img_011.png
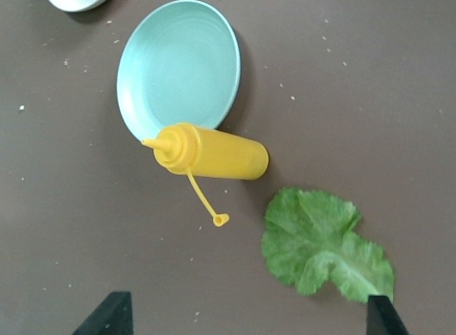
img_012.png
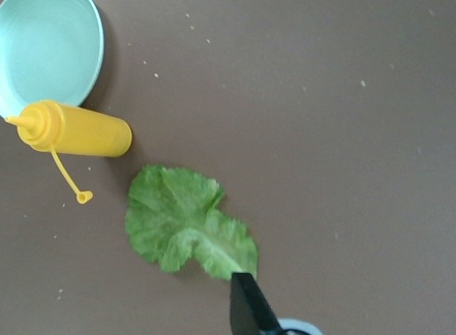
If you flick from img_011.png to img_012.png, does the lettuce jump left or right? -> left
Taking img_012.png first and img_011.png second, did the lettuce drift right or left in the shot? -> right
